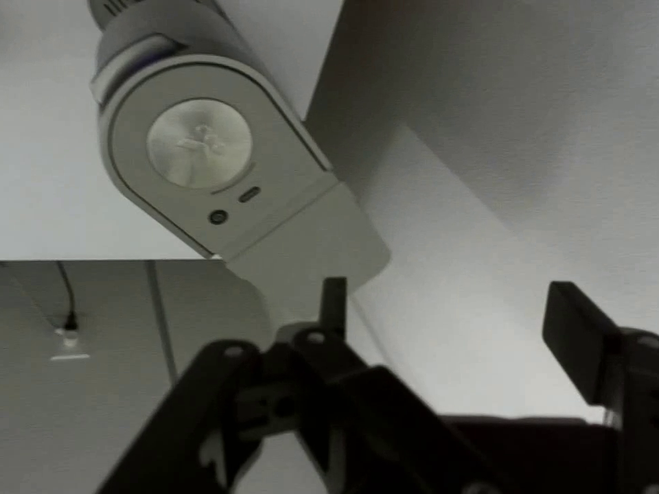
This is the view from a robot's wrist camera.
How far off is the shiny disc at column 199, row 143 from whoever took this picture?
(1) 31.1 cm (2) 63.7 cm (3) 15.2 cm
(1) 31.1 cm
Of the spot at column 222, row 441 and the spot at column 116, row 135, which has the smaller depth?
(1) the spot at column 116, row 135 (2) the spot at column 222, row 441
(2) the spot at column 222, row 441
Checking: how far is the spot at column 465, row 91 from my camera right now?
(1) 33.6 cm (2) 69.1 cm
(2) 69.1 cm
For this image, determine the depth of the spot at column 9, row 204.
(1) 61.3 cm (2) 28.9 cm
(1) 61.3 cm
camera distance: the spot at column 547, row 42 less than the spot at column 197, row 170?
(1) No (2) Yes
(1) No
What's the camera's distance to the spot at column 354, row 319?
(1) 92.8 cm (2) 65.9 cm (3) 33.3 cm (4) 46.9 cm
(1) 92.8 cm
